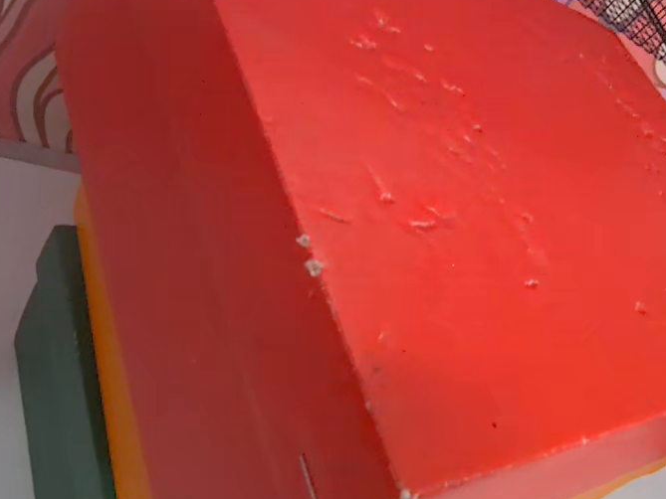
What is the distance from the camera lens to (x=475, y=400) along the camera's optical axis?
155 millimetres

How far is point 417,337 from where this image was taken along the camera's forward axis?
0.157 m

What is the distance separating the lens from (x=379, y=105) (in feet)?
0.678

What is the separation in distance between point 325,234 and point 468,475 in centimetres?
6.1

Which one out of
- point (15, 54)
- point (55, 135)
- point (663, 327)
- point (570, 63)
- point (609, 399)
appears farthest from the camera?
point (55, 135)

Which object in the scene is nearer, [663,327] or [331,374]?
[331,374]

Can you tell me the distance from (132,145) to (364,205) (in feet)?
0.328

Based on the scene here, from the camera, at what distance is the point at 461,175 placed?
0.209 meters

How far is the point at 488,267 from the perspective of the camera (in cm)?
18.8

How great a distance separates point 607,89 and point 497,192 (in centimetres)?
16.3

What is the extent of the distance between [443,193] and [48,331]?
0.303 meters

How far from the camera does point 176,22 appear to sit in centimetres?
21.1

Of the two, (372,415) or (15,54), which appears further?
(15,54)

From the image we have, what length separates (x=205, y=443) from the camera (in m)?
0.196

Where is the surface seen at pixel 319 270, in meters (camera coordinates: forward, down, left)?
(0.155, 0.004, 0.002)

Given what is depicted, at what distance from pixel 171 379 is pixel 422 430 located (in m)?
0.100

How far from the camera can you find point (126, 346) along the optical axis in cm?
24.5

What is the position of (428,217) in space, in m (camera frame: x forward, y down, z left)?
(0.187, -0.009, -0.028)

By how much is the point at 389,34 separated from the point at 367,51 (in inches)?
0.83

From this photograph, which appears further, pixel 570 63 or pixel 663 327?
pixel 570 63

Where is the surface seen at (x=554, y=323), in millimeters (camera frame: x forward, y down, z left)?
(190, 20, -66)

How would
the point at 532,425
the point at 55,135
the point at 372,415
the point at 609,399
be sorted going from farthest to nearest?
1. the point at 55,135
2. the point at 609,399
3. the point at 532,425
4. the point at 372,415

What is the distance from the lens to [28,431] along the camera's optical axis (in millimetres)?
455
